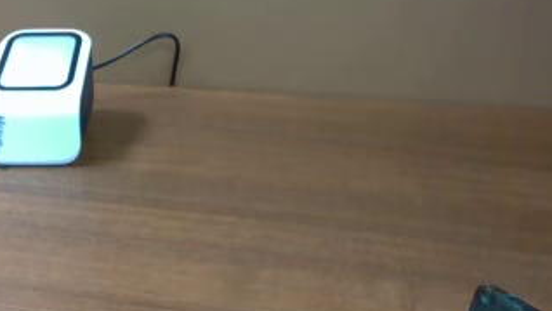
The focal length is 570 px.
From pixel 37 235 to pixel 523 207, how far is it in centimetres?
36.9

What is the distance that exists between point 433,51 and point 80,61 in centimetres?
36.0

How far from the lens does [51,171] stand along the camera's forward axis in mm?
466

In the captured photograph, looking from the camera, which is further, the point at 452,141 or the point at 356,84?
the point at 356,84

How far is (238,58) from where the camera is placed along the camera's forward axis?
0.62 metres

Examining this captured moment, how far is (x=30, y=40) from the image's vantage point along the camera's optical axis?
1.638 ft

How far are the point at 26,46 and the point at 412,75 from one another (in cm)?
39.7

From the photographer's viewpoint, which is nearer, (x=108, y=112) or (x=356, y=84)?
(x=108, y=112)

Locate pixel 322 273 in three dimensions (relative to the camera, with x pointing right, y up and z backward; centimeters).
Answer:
(2.8, -7.6, -38.5)

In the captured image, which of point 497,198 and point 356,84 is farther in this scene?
point 356,84

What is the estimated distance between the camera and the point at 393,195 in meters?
0.47

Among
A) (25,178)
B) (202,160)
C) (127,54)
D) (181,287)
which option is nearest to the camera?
(181,287)

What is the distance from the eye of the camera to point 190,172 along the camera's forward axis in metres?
0.48

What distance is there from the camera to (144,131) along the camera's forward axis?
1.767 feet

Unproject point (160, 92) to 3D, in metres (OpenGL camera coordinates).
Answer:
(-0.130, 0.070, -0.617)

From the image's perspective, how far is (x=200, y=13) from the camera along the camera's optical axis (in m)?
0.59

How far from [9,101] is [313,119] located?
293 mm

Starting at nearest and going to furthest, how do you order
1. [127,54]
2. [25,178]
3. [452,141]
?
[25,178]
[452,141]
[127,54]

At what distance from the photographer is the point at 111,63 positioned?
623 millimetres

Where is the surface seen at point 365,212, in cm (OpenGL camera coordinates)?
(6.6, -4.3, -45.0)

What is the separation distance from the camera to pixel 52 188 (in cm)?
44.6

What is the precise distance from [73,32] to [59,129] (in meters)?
0.11

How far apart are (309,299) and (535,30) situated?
0.39m
